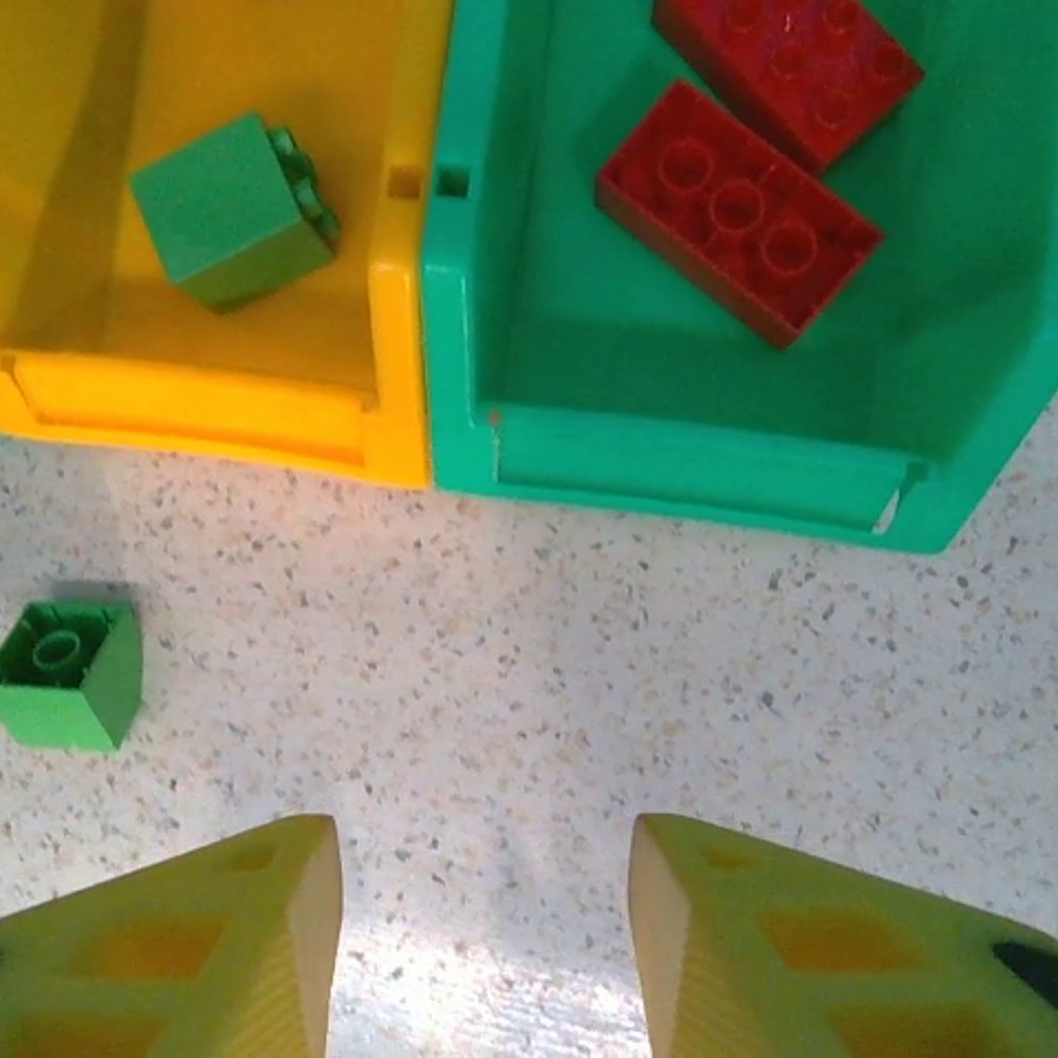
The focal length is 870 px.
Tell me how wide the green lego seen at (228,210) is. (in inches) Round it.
The true width of the green lego seen at (228,210) is 2 in.

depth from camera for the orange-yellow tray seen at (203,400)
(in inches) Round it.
In this image, the depth of the orange-yellow tray seen at (203,400) is roughly 8 in.

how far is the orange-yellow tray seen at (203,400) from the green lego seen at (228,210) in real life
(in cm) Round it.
The distance of the green lego seen at (228,210) from the orange-yellow tray seen at (203,400) is about 5 cm.

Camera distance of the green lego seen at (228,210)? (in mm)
The green lego seen at (228,210) sits 216 mm from the camera.

